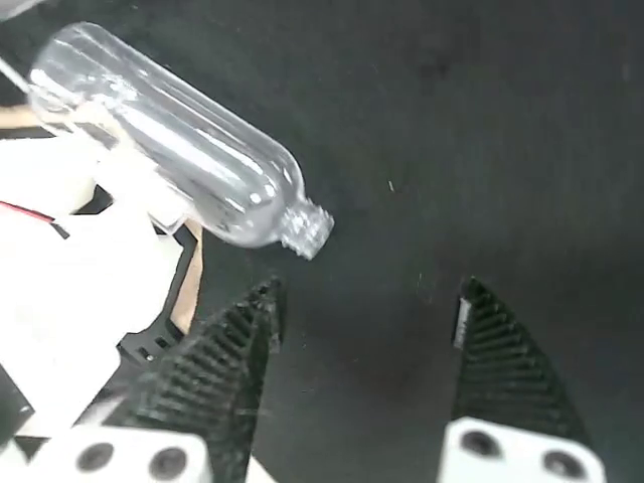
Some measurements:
depth to the point at (394, 411) - 24cm
the point at (479, 225) distance from lens - 18cm
Euclidean distance the point at (394, 411) to the uncapped bottle located at (171, 140) - 17cm
